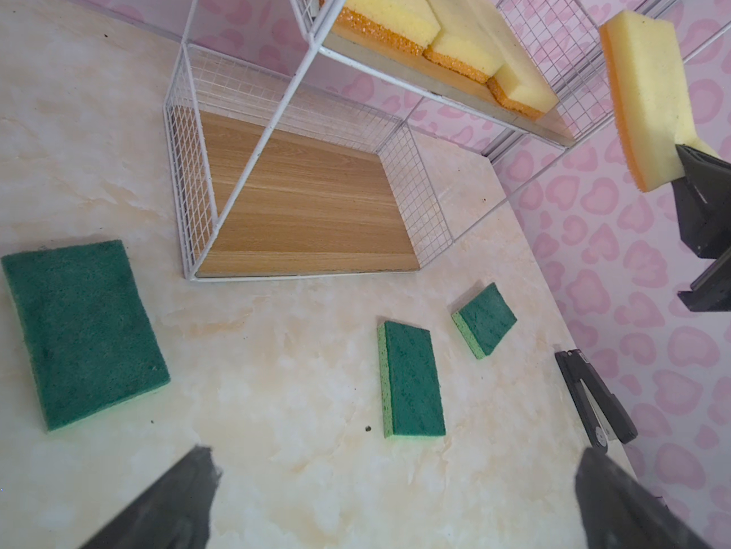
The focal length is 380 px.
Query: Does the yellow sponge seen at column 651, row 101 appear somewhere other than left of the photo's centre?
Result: Yes.
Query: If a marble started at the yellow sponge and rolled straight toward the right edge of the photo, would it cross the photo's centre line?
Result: No.
